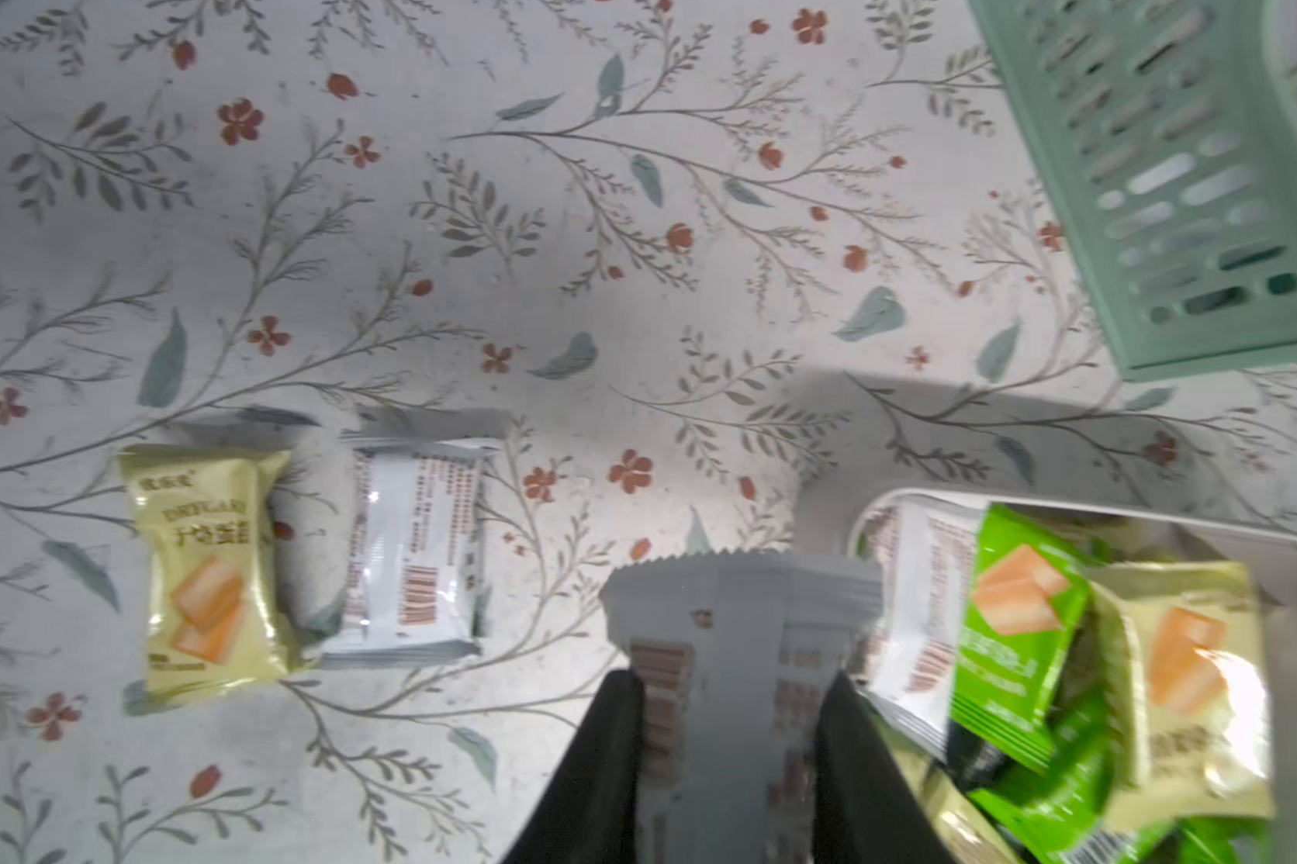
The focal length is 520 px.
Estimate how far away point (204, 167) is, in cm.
20.0
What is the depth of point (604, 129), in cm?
22.0
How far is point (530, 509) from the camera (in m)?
0.206
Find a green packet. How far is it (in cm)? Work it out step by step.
Position in the image: (1026, 604)
Endpoints: (991, 743), (1043, 528)
Size in pixels = sqrt((1043 - 991)^2 + (743 - 528)^2) = 221 px
True size ≈ 7.8 cm
Depth = focal length * true size / size in pixels = 520 * 7.8 / 221 = 18.4 cm
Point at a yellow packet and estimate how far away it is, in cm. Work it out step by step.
Position in the image: (219, 646)
Endpoints: (203, 448), (219, 694)
Size in pixels = sqrt((219 - 203)^2 + (694 - 448)^2) = 247 px
True size ≈ 7.8 cm
Depth = focal length * true size / size in pixels = 520 * 7.8 / 247 = 16.4 cm
